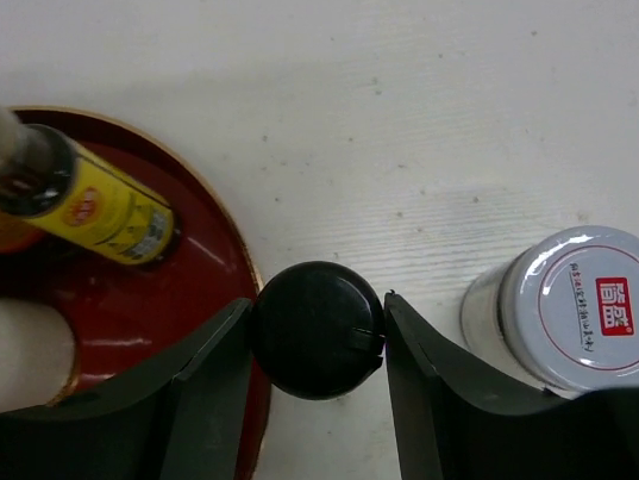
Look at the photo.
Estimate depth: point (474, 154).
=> About 10.9 inches
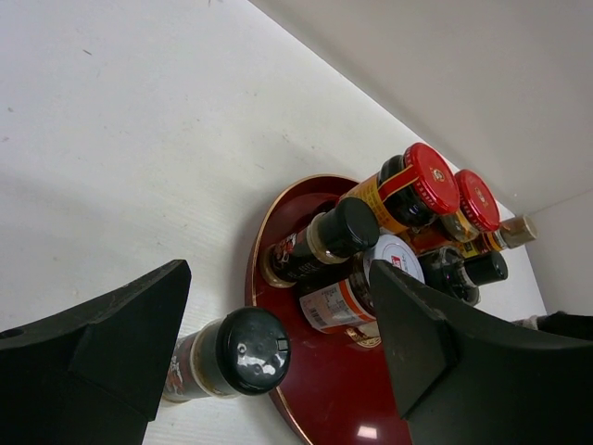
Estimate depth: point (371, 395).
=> About 13.3 inches
